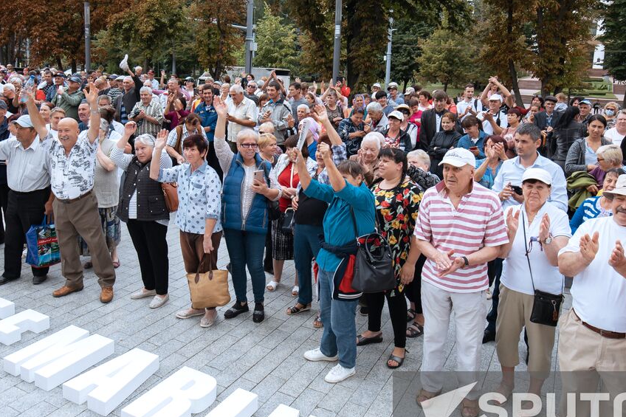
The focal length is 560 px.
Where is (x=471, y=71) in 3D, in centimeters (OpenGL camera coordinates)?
(1140, 982, -3911)

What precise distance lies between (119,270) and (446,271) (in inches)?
190

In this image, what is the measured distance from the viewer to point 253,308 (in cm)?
639

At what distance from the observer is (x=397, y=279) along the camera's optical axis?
186 inches

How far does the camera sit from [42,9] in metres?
28.4

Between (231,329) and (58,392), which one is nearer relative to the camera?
(58,392)

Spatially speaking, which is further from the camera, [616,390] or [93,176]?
[93,176]

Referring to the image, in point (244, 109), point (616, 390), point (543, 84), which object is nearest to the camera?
point (616, 390)

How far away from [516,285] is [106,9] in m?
31.4

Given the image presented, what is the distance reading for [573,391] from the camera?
144 inches

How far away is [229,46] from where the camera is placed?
32.5m

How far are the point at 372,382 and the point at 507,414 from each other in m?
1.12

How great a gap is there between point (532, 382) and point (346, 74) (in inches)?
754

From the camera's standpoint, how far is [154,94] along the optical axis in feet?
34.4

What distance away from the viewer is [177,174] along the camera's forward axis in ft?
19.2

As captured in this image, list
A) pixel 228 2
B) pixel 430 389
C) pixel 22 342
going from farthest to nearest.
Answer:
pixel 228 2 → pixel 22 342 → pixel 430 389

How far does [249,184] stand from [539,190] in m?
2.78

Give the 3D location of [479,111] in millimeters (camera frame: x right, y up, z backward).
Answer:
(3159, 1834, -10335)

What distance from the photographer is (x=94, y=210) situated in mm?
6358

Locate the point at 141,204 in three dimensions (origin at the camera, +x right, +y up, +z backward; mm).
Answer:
(-1758, 56, -5961)

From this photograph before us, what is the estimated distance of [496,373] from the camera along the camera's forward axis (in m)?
4.91

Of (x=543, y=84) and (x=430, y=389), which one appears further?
(x=543, y=84)

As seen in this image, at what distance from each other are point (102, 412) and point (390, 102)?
10088 mm
